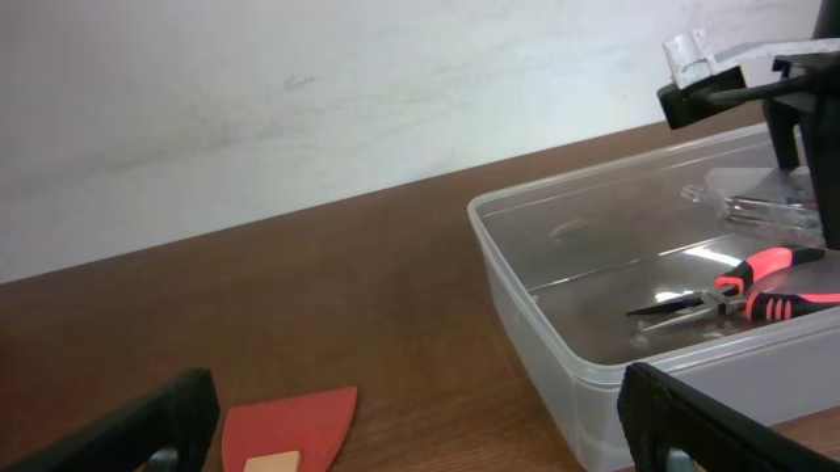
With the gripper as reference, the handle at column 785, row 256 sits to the right.
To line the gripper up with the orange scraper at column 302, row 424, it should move 8.1 centimetres to the left and 17.1 centimetres down.
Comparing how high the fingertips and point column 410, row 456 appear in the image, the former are higher.
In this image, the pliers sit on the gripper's right.
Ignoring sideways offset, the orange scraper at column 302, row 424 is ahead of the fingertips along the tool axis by 13.3 centimetres.
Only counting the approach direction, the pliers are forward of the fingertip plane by 18.9 centimetres.
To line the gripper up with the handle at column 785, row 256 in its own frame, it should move 28.3 centimetres to the right and 8.5 centimetres down.
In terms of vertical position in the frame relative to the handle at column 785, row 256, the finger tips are further down.
